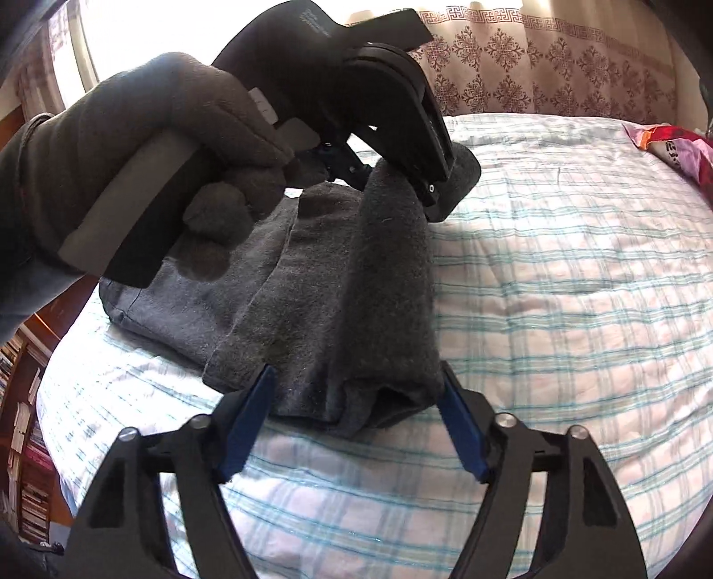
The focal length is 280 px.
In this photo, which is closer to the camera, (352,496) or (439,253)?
(352,496)

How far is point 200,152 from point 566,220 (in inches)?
12.43

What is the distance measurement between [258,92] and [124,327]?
0.370 metres

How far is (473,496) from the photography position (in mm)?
110

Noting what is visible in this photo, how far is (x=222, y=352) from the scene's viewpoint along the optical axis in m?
0.197

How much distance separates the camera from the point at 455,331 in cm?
19.1

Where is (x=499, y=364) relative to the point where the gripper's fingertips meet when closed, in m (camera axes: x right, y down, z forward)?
(0.100, 0.013, 0.034)

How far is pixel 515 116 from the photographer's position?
40.9 cm

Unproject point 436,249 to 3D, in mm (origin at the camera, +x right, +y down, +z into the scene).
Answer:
(80, -41, 248)

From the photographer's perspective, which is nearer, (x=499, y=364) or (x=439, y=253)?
(x=499, y=364)

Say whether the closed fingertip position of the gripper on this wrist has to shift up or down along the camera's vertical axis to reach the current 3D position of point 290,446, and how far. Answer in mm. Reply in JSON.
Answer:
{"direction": "down", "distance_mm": 66}

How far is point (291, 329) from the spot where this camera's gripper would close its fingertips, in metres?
0.094

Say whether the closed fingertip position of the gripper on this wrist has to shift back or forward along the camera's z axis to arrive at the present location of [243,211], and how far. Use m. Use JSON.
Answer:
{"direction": "back", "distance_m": 0.036}

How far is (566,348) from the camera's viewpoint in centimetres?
14.9

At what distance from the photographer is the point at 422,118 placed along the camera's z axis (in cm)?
9.8

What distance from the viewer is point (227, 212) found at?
0.283 feet

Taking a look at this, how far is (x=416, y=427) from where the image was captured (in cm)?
15.2

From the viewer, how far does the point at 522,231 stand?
0.230 metres

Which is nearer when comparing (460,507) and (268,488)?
(460,507)

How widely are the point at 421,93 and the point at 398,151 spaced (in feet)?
0.159

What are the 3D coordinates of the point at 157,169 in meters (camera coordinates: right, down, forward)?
(-0.066, -0.042, 0.068)

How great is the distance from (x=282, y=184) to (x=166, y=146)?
0.051 meters

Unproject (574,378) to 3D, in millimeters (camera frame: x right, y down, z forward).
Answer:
(152, 59, 134)

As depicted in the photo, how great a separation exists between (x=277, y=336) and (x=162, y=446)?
149mm

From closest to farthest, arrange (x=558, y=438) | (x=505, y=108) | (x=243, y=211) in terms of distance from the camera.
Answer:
(x=558, y=438) → (x=243, y=211) → (x=505, y=108)

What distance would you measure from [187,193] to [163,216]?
0.012m

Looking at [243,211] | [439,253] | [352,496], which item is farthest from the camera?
[439,253]
